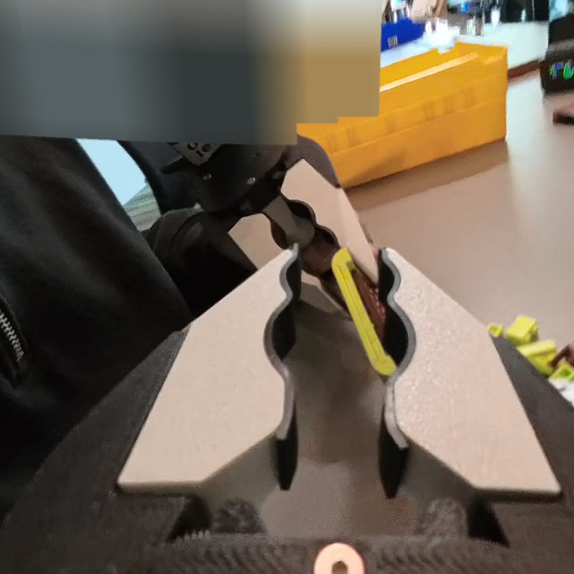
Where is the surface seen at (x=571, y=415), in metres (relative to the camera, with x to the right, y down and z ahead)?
(0.052, 0.023, 0.068)

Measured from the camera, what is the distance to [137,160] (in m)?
1.130

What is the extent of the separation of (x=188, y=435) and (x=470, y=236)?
0.309 m

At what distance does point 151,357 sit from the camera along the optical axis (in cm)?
9.1

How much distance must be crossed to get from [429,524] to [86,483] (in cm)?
5.2

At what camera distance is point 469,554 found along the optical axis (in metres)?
0.049

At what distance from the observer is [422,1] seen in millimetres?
1186

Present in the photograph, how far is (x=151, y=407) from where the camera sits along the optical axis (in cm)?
8.0

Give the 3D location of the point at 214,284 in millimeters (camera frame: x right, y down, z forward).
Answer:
(-61, -3, 377)

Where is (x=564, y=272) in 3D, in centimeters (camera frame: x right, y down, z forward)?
(18.0, -1.0, 24.4)

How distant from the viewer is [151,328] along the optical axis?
0.297 metres

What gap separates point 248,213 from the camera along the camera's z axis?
269 millimetres

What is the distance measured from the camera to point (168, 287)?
0.318 metres

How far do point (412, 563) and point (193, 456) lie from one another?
1.47 inches

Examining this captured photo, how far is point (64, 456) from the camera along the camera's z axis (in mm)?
73
